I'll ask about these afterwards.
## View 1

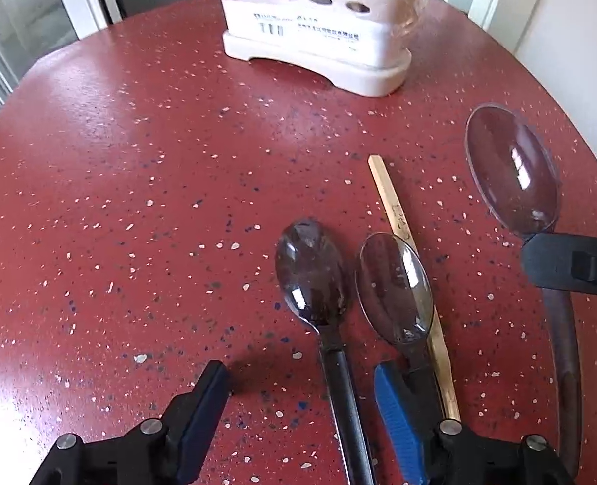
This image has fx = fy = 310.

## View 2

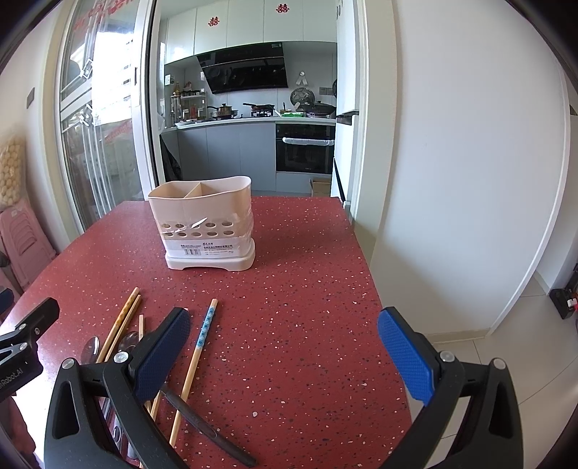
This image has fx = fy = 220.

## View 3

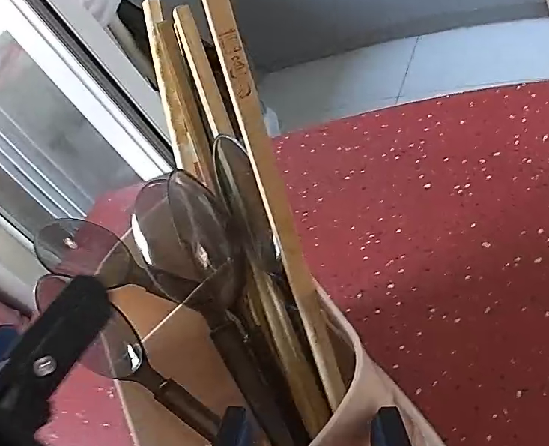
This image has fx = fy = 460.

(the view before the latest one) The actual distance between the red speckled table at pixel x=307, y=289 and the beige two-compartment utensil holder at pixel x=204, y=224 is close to 16 centimeters.
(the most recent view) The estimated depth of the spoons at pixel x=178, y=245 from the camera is 16 centimeters.
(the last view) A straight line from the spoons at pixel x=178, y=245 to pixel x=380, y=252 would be 18 centimeters long.
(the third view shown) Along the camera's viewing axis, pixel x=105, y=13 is 69 centimeters out.
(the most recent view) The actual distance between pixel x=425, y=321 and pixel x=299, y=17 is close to 184 centimeters.
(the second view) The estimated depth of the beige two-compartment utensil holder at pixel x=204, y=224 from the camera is 29 centimeters.
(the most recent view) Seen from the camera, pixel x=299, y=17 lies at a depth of 183 centimeters.
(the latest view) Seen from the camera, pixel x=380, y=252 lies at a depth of 31 centimeters.
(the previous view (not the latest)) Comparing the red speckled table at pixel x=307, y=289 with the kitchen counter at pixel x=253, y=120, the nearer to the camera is the red speckled table.
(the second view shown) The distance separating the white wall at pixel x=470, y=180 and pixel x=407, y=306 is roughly 41 centimeters.
